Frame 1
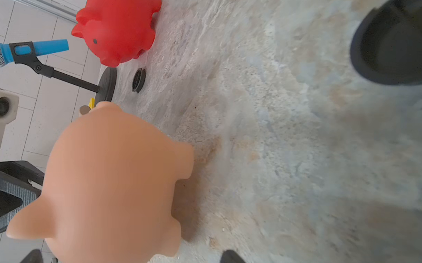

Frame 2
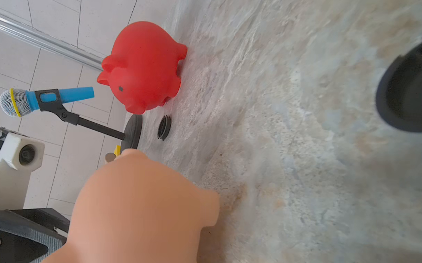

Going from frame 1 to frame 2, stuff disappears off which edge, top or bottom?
Bottom.

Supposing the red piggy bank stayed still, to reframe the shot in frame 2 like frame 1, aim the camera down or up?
Down.

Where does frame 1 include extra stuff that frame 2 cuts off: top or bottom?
Bottom.

